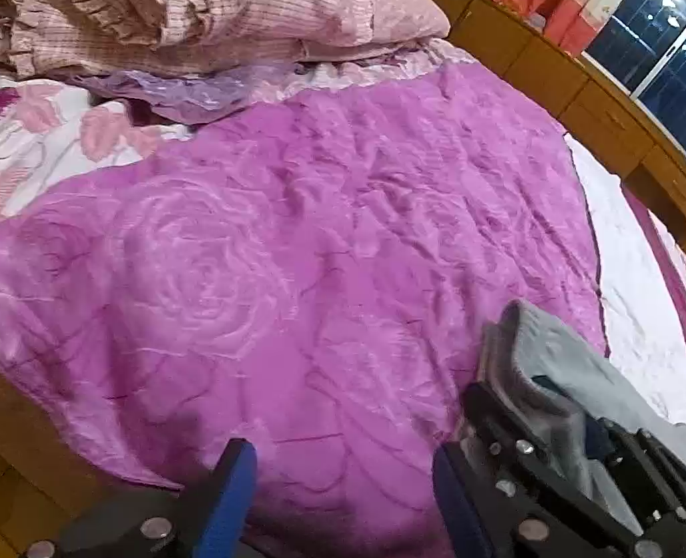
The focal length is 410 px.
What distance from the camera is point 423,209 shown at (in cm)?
30.9

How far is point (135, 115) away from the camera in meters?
0.227

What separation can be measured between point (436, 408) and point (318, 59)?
44.0 cm

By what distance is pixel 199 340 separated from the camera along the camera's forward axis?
0.488 feet

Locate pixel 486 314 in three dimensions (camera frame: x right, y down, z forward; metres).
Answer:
(0.093, 0.021, 0.253)

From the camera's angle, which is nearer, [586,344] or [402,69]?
[586,344]

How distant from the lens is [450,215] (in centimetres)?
31.9

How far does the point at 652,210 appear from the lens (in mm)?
1926

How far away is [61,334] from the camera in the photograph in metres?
0.129

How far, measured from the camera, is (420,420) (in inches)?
7.09

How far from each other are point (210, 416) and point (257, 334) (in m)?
0.042

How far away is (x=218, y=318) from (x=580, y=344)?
21.6 centimetres

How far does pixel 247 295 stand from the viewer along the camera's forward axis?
0.176 meters

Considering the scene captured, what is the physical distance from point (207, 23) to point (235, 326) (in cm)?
23.7

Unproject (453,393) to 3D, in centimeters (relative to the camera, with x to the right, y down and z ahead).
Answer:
(5.9, 5.9, 20.5)

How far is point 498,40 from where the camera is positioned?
6.064 feet

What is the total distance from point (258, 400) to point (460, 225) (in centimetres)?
23.1

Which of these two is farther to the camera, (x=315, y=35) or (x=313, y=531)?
(x=315, y=35)

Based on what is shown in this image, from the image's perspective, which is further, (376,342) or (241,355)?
(376,342)

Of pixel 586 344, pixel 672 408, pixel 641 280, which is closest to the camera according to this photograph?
pixel 586 344

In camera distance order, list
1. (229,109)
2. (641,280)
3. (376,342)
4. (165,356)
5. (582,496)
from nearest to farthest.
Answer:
(582,496), (165,356), (376,342), (229,109), (641,280)

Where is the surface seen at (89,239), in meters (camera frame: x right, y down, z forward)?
(-0.102, -0.020, 0.143)

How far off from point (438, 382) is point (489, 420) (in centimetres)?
4.9
